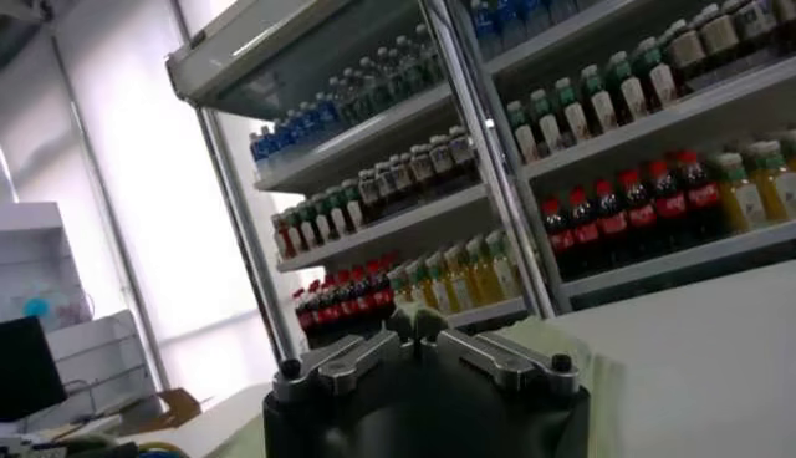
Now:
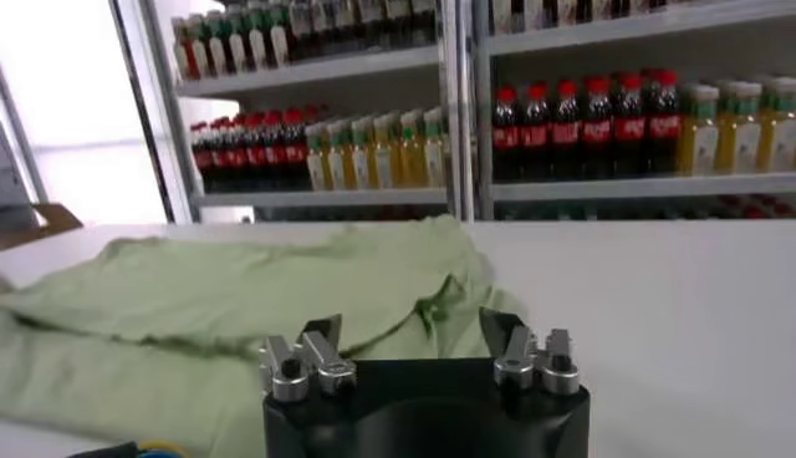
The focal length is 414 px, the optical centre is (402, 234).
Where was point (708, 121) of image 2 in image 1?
[743, 181]
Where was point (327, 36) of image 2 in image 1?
[392, 198]
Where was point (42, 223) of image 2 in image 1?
[166, 409]
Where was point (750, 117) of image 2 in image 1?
[782, 168]
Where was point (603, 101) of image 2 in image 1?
[639, 189]
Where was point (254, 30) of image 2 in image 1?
[334, 208]
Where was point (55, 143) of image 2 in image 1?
[178, 333]
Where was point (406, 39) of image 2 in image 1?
[455, 185]
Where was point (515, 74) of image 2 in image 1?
[553, 185]
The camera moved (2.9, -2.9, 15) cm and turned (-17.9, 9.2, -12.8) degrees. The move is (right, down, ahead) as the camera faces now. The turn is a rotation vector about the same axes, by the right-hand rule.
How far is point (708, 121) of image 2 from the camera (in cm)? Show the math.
Same point in image 1: (743, 181)
Lens distortion: small
Corrected for the turn = (743, 181) rotated by (17.9, -9.2, 12.8) degrees = (676, 124)
Disparity in x = 676 - 708 = -32 px
Pixels from centre = 676 - 402 = 274 px
Depth = (focal length * move right - pixels from centre * move ahead) / disparity = (414 * 2.9 - 274 * 15) / (-32) = (1200.6 - 4110) / (-32) = -2909.4 / (-32) = 90.9 cm
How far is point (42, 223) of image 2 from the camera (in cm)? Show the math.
Same point in image 1: (166, 409)
Lens distortion: small
Corrected for the turn = (166, 409) rotated by (17.9, -9.2, 12.8) degrees = (66, 217)
Disparity in x = 66 - 42 = 24 px
Pixels from centre = 66 - 402 = -336 px
Depth = (focal length * move right - pixels from centre * move ahead) / disparity = (414 * 2.9 - (-336) * 15) / 24 = (1200.6 - (-5040)) / 24 = 6240.6 / 24 = 260.0 cm
